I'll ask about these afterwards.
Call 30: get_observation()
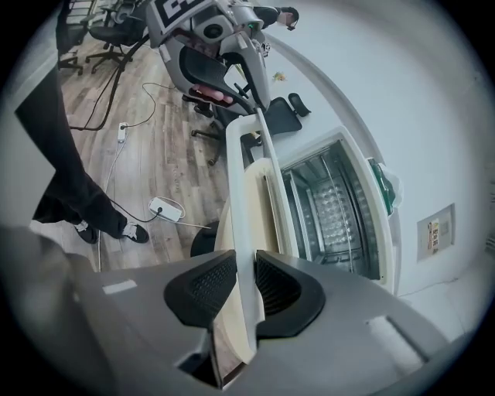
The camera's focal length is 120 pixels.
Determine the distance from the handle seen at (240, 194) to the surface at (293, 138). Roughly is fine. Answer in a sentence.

The Euclidean distance from the handle seen at (240, 194) to the surface at (293, 138) measures 1.44 meters.

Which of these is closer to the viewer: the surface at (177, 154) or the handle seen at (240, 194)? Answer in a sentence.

Of the surface at (177, 154) and the handle seen at (240, 194), the camera is closer to the handle seen at (240, 194).

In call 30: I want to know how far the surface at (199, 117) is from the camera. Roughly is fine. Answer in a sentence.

Relative to the camera, the surface at (199, 117) sits at a depth of 1.26 meters.

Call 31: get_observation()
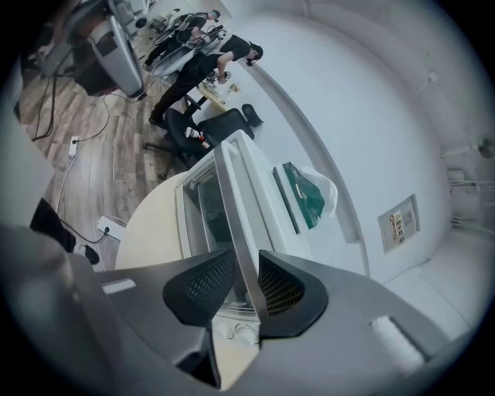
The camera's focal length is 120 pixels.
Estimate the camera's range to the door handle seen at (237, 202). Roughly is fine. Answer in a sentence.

The camera is separated from the door handle seen at (237, 202) by 0.14 meters.

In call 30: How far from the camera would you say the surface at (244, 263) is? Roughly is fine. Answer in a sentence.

The surface at (244, 263) lies at roughly 0.10 meters from the camera.

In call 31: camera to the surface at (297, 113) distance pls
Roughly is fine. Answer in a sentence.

From the look of it, the surface at (297, 113) is 1.09 meters from the camera.

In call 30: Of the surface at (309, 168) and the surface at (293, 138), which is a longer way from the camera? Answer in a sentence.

Of the two, the surface at (309, 168) and the surface at (293, 138), the farther is the surface at (293, 138).

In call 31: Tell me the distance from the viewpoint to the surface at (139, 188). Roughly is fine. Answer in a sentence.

The surface at (139, 188) appears at a camera distance of 0.79 meters.

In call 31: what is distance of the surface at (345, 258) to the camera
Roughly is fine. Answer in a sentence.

The camera depth at the surface at (345, 258) is 0.93 meters.

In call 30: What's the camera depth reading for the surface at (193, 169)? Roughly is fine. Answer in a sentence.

The surface at (193, 169) is at a depth of 1.02 meters.

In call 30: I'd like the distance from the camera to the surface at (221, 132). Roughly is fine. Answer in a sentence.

The camera is separated from the surface at (221, 132) by 1.20 meters.

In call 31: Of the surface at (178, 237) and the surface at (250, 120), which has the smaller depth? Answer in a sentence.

Of the surface at (178, 237) and the surface at (250, 120), the lower depth value goes to the surface at (178, 237).

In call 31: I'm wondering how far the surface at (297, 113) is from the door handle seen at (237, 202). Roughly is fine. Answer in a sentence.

The distance from the door handle seen at (237, 202) to the surface at (297, 113) is 1.43 meters.

